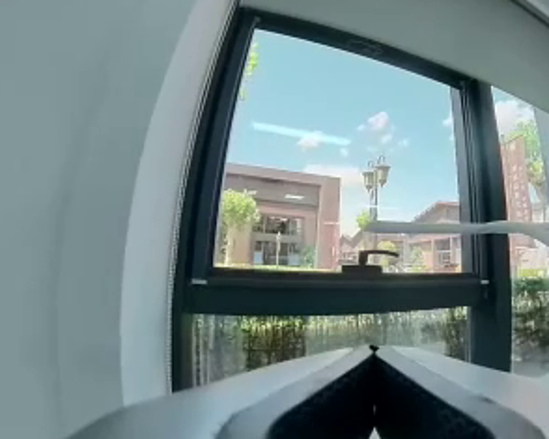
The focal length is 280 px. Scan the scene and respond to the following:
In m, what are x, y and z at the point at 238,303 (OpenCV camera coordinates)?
(-0.084, 0.183, 0.634)

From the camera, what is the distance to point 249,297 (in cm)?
63.7

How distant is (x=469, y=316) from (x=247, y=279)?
0.69 meters

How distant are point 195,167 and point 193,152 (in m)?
0.03

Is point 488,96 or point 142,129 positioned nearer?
point 142,129

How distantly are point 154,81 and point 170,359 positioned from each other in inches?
19.54

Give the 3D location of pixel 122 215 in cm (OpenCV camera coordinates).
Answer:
(-19.5, -0.4, 36.8)

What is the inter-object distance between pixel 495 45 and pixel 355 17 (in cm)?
63.3

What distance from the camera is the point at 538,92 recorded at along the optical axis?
0.76 metres

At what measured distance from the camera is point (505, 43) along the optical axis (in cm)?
77.8

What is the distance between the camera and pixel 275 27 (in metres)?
0.74

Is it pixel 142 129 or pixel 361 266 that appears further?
pixel 361 266

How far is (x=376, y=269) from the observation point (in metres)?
0.70

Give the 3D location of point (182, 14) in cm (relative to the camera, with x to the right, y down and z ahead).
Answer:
(-17.2, -32.8, 42.0)

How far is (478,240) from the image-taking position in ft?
2.29

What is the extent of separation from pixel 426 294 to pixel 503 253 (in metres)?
0.30

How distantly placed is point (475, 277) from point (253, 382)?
85.6 centimetres

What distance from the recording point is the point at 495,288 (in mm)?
648

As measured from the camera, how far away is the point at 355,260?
2.337 feet

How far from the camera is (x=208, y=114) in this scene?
25.65 inches
